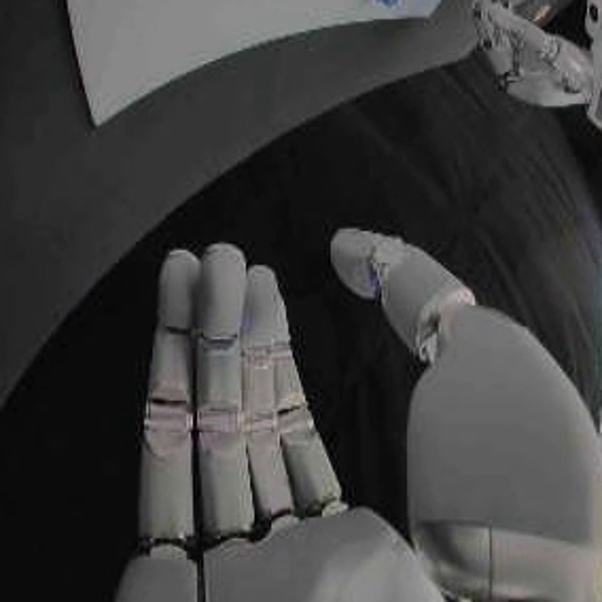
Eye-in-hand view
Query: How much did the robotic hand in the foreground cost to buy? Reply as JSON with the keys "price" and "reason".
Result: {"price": null, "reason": "The photo can't show what the hand cost."}
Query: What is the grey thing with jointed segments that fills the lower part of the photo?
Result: A robotic hand
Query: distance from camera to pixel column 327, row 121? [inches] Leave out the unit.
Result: 30.6
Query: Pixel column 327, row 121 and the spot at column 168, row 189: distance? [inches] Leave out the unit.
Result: 25.6
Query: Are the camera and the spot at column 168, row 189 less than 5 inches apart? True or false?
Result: False
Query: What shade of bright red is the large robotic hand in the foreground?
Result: It isn't red; it's grey.
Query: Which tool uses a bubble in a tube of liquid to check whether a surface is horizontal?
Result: A spirit level
